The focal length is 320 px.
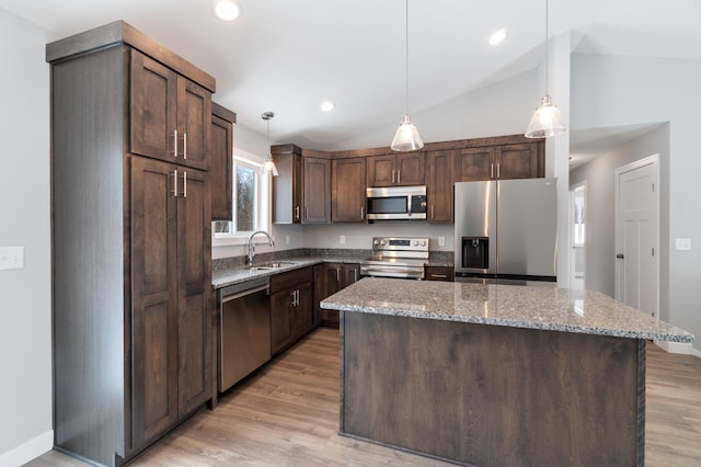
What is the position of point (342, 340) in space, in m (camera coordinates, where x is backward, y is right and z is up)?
(-1.97, -0.05, -0.65)

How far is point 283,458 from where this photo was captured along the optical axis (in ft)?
5.98

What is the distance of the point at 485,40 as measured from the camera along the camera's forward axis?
9.90 ft

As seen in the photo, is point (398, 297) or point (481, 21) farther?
point (481, 21)

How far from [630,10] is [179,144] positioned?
12.6 ft

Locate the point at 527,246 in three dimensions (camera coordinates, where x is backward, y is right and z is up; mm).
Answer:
(-3113, 1696, -121)

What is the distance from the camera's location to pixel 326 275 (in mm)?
4074

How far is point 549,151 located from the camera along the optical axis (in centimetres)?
335

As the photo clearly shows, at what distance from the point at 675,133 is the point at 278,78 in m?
3.99

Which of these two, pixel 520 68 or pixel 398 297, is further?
pixel 520 68

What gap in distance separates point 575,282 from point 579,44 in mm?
5474

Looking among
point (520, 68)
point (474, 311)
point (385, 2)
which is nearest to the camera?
point (474, 311)

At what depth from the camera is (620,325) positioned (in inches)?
51.9

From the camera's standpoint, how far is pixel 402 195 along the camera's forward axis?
13.1 feet

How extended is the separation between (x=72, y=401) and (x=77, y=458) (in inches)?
12.2

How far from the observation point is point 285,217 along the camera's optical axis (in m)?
4.03

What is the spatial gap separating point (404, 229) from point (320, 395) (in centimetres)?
247

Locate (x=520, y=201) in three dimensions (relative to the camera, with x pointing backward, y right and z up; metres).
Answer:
(-3.13, 1.64, 0.31)

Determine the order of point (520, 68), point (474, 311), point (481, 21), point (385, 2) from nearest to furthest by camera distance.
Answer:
point (474, 311) → point (385, 2) → point (481, 21) → point (520, 68)

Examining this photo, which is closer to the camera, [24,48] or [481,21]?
[24,48]

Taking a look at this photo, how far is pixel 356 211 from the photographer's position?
13.7 feet

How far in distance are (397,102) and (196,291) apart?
3.06m

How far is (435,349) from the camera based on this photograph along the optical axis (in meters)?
1.79
